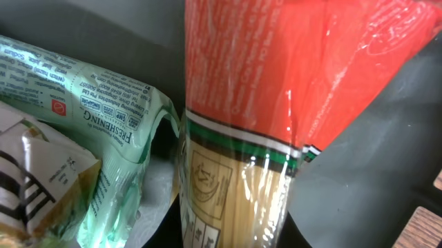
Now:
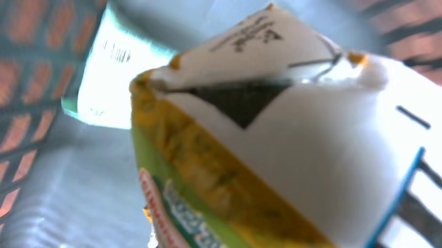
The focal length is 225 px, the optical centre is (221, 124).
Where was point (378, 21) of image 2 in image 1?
out of view
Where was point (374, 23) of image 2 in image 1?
out of view
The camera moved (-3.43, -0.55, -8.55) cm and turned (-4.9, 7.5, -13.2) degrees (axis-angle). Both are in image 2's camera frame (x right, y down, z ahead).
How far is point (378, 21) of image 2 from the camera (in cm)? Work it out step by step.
In image 1: out of view, so can't triangulate
Estimated depth ≈ 15.9 cm
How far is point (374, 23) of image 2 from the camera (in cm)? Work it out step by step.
In image 1: out of view, so can't triangulate
Estimated depth ≈ 16.4 cm
